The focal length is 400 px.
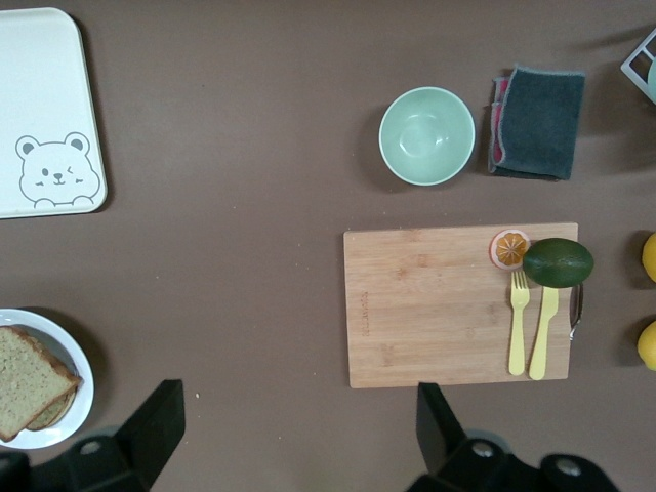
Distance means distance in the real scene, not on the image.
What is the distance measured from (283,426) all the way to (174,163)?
434 millimetres

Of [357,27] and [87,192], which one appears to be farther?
[87,192]

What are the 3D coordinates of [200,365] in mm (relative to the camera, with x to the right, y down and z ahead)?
(-201, 182, 610)

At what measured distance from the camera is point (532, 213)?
561 millimetres

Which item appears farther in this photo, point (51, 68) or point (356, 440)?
point (356, 440)

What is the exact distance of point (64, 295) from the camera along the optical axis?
59.3 cm

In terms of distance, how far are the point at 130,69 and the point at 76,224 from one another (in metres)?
0.235

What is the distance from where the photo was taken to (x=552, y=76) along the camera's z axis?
51.5 centimetres

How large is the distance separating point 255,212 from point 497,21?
41.3 cm

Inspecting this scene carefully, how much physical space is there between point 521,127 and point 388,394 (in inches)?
16.84

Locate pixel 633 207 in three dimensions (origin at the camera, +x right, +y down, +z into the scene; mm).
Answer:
(430, -57, 556)

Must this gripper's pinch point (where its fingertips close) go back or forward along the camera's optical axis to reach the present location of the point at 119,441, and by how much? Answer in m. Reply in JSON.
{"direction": "back", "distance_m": 0.050}

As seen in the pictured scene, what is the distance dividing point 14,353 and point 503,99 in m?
0.757

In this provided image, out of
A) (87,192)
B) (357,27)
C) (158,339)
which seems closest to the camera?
(357,27)

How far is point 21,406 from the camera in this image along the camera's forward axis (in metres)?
0.559

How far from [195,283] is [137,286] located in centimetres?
8.7

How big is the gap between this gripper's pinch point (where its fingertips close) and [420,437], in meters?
0.049

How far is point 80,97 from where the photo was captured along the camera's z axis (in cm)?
53.6

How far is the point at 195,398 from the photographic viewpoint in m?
0.620

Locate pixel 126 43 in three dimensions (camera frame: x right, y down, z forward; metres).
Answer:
(-0.274, -0.274, 0.527)

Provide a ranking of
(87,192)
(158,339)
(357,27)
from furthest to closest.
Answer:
(158,339), (87,192), (357,27)

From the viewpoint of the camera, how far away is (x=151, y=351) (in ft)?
1.992

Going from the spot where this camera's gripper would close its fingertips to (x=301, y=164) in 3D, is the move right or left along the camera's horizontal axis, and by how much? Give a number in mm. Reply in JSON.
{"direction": "left", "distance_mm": 29}

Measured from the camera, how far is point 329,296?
587 millimetres

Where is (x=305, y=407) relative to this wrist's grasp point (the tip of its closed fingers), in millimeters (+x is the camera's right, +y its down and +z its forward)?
(-28, 191, 456)

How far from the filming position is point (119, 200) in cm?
56.6

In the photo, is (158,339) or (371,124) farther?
(158,339)
